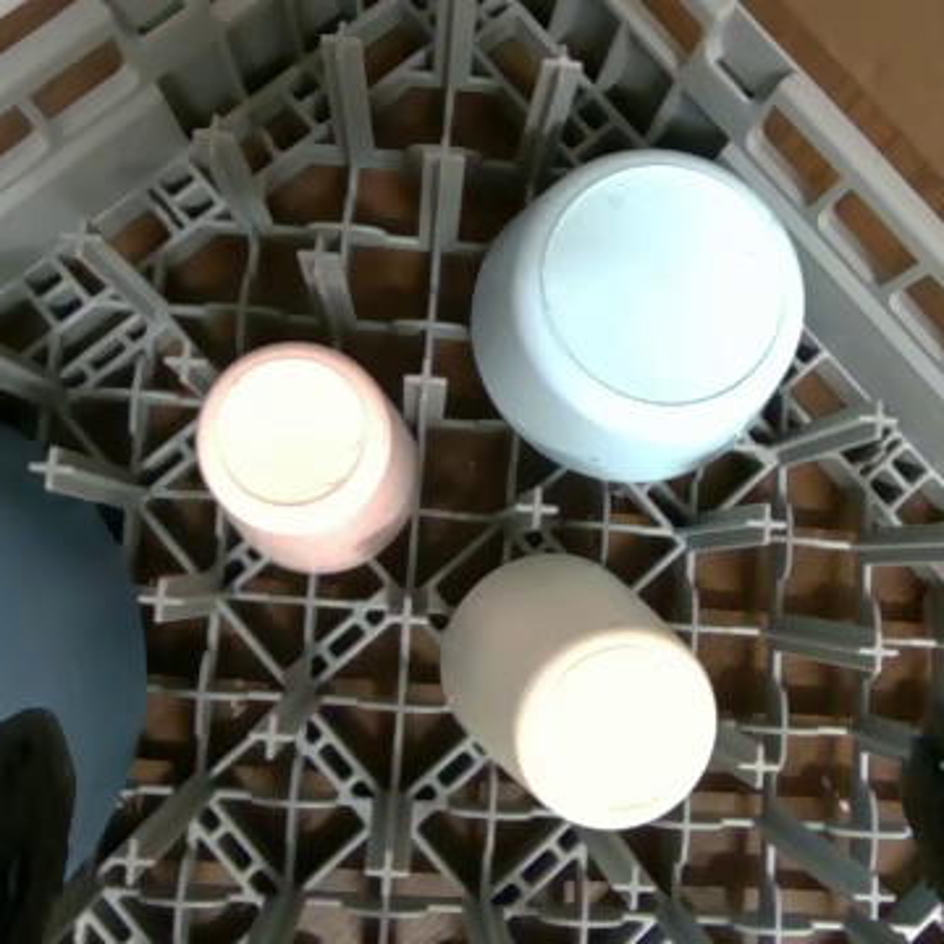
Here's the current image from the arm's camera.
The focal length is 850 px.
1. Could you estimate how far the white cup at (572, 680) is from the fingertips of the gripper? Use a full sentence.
The gap from the gripper tips to the white cup at (572, 680) is around 0.136m.
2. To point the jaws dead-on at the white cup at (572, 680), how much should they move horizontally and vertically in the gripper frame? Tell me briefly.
It's 0.025m right and 0.074m down.
